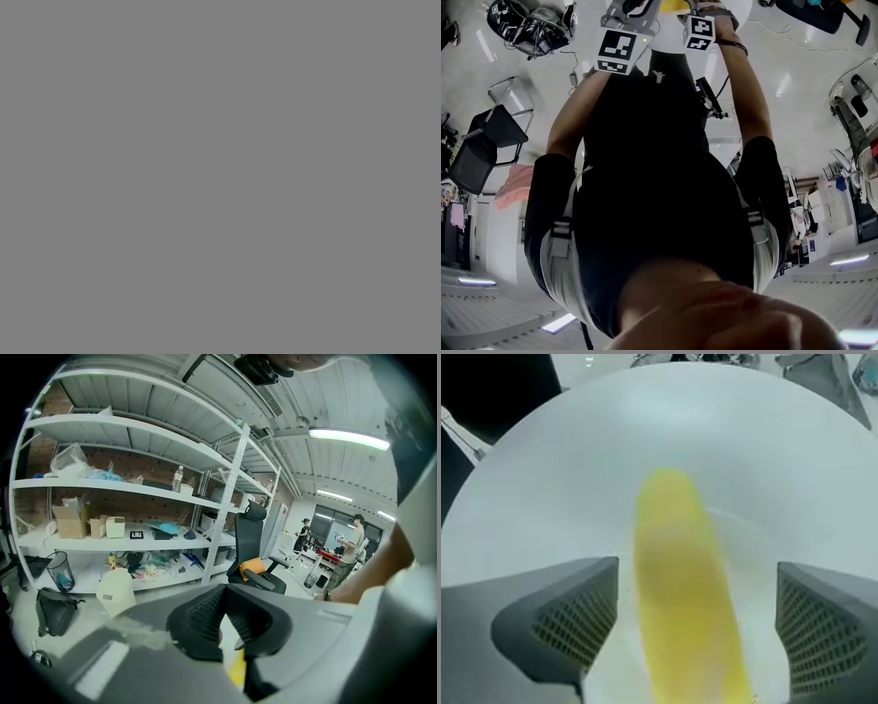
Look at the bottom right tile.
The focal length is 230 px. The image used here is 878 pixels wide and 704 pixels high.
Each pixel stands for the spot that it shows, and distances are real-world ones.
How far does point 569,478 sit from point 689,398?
138 millimetres

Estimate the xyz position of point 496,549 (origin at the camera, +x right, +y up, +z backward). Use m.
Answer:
(-0.138, -0.025, -0.187)

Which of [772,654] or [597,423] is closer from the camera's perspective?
[772,654]

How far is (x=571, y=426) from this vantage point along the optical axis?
0.20m

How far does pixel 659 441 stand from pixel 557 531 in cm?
11.7

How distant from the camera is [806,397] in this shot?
18.7cm

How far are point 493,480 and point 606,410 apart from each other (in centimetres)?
12.7

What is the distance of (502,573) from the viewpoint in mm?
185

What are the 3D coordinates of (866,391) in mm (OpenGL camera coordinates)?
(978, 574, -677)

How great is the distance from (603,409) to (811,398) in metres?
0.23

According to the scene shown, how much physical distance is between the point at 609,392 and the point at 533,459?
100 millimetres

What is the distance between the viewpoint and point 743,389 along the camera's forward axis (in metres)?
0.20

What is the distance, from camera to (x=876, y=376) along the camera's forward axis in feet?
1.92

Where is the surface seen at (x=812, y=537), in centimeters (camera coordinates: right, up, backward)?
(13.0, -1.5, -17.6)

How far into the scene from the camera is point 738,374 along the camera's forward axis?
7.79 inches

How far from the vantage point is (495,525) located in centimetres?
18.9

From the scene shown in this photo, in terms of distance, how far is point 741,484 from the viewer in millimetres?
190

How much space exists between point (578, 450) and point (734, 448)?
14.3 cm

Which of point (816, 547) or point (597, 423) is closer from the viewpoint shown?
point (816, 547)

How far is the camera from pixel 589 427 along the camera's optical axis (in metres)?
0.20

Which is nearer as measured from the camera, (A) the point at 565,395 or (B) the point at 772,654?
(B) the point at 772,654
